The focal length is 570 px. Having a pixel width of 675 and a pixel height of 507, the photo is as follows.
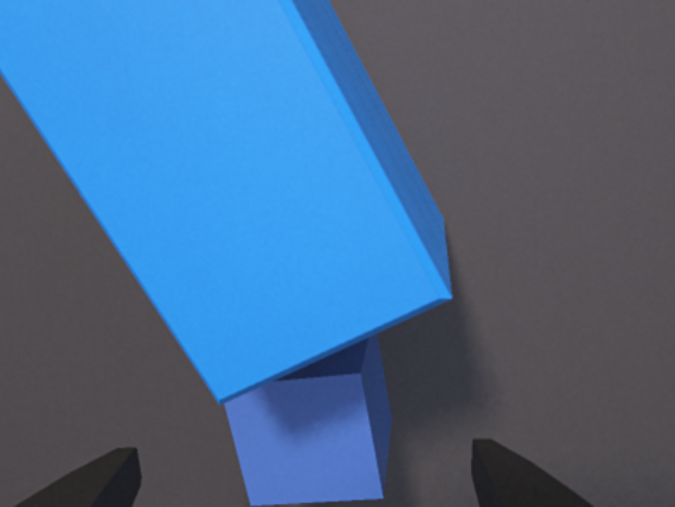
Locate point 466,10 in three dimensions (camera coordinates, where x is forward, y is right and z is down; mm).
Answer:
(127, 29, -55)

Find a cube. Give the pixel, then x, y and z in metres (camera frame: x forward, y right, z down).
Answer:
(317, 431), at (0.127, -0.005, 0.040)

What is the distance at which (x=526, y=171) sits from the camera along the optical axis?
135mm

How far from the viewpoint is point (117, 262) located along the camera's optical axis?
0.159 metres

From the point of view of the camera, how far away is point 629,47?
4.88 inches

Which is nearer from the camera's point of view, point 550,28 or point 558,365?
point 550,28

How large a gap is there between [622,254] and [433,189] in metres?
0.049

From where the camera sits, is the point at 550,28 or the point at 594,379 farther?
the point at 594,379

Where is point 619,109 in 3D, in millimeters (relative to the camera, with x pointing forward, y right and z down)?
(128, 64, -33)

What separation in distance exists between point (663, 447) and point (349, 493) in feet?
0.285

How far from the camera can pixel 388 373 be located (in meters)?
0.156

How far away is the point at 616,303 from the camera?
0.462ft

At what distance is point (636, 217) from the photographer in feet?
0.440

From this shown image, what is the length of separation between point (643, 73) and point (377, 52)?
6.0cm

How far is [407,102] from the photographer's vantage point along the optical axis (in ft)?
0.441

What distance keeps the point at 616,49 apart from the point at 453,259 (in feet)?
0.198

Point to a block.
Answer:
(231,169)

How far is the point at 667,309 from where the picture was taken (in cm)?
13.9
